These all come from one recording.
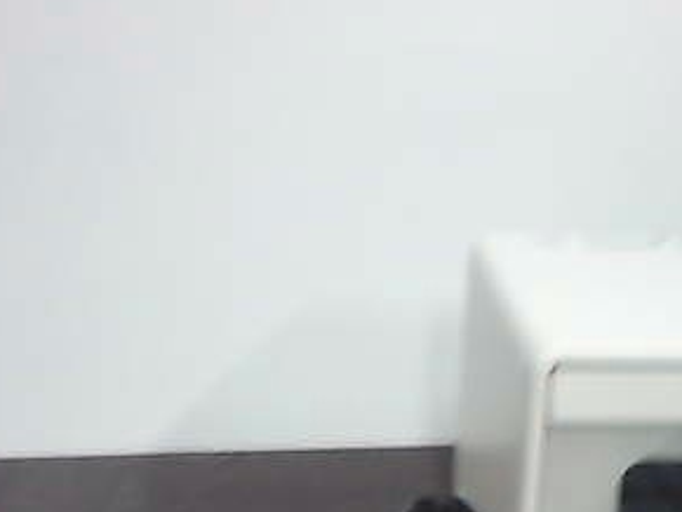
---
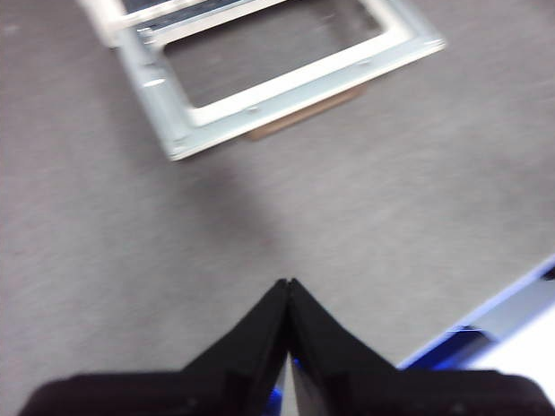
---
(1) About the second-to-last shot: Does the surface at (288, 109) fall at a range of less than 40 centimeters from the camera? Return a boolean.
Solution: False
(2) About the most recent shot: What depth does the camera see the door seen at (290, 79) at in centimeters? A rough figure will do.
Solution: 38 centimeters.
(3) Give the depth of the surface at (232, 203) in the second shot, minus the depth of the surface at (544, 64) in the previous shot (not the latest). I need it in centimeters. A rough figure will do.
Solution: -34 centimeters.
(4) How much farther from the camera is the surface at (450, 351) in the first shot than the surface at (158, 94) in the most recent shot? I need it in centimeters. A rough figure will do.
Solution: 40 centimeters.
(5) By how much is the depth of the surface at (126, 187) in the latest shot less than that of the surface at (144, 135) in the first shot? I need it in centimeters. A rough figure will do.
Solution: 33 centimeters.
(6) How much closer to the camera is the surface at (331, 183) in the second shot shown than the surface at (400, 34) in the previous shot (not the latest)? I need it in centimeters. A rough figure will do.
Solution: 33 centimeters.
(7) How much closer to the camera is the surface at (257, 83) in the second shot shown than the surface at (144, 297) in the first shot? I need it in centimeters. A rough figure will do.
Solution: 31 centimeters.
